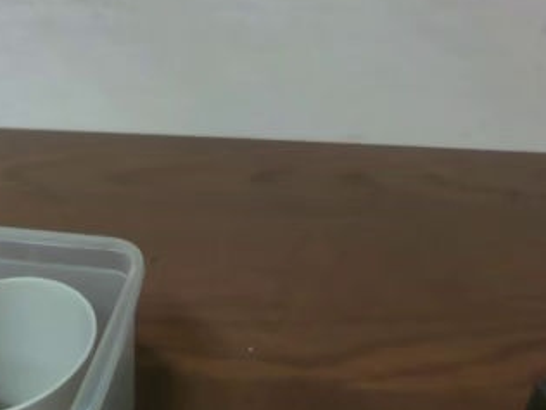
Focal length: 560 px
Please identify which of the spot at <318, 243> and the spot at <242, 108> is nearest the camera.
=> Looks like the spot at <318, 243>.
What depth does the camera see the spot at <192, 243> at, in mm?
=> 435 millimetres.
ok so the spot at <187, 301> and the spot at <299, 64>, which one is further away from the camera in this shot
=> It's the spot at <299, 64>.
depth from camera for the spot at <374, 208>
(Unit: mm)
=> It's 498 millimetres away.
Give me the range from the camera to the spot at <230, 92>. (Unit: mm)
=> I'd say 584 millimetres.
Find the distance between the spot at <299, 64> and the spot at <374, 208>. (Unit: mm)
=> That's roughly 173 millimetres.
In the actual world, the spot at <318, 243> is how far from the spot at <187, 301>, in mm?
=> About 122 millimetres.
